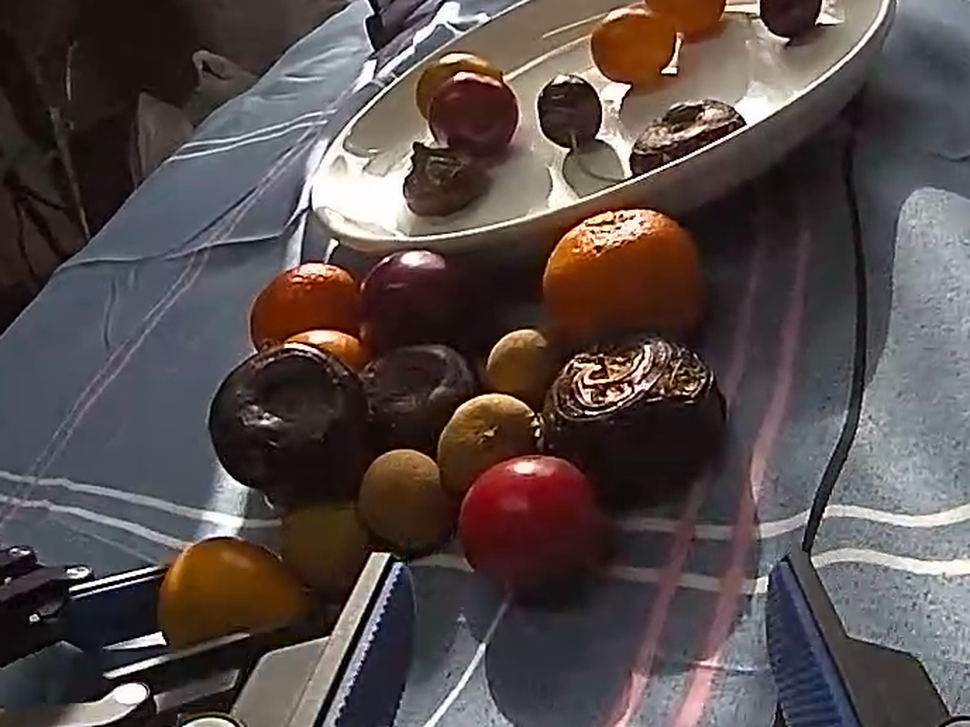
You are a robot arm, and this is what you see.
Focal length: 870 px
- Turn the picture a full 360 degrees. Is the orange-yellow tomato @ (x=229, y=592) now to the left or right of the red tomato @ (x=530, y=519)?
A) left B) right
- A
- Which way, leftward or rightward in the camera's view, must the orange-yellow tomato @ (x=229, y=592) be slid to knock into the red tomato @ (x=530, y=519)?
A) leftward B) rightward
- B
